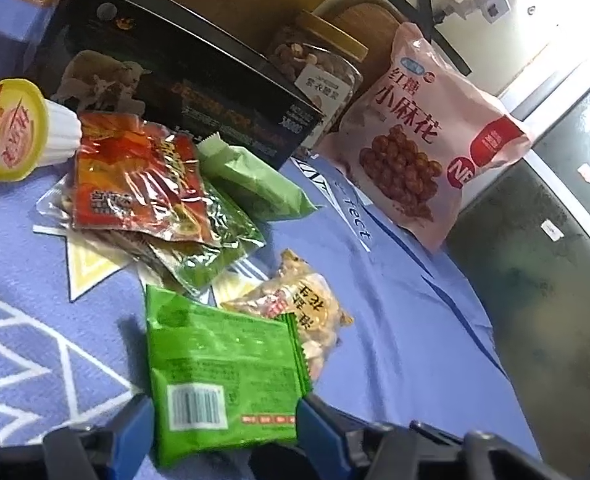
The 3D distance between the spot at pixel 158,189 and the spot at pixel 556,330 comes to 0.651 m.
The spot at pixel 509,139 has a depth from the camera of 0.578 m.
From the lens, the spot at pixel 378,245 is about 0.481 m away.
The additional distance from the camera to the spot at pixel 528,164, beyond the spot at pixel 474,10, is 0.158 m.
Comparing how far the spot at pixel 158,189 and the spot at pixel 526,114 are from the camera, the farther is the spot at pixel 526,114.
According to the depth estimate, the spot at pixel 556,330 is 0.629 m from the camera.
